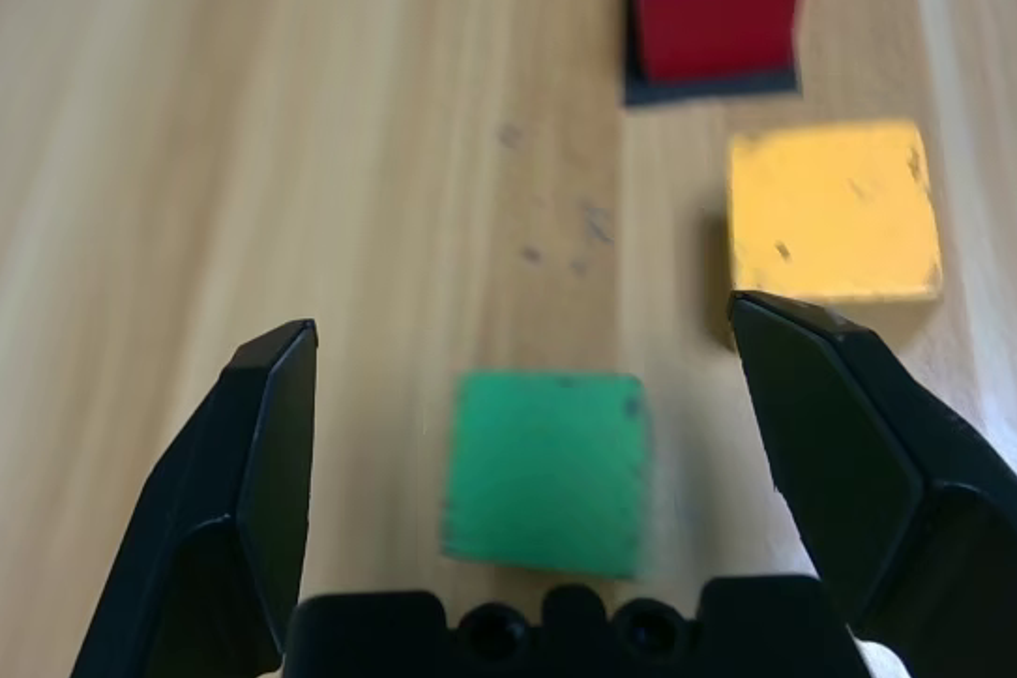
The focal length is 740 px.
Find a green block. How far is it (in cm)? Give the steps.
Position in the image: (551, 471)
Edge pixels: (448, 461), (652, 479)
Apparent size = √((652 − 448)² + (479 − 461)²) = 205 px
Actual size ≈ 4.2 cm
Depth = focal length × actual size / apparent size = 740 × 4.2 / 205 = 15.2 cm
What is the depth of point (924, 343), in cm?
17.5
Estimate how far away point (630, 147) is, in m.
0.22
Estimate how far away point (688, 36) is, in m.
0.20
